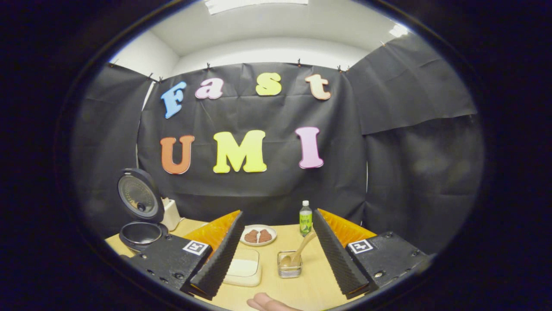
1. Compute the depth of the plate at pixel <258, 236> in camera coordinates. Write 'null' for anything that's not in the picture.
Estimated at 60.3 cm.
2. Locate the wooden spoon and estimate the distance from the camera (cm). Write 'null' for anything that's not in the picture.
<297, 255>, 34.6 cm
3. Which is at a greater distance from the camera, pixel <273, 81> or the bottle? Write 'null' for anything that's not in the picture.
Pixel <273, 81> sits farther back.
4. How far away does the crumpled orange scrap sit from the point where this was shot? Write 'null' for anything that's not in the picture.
null
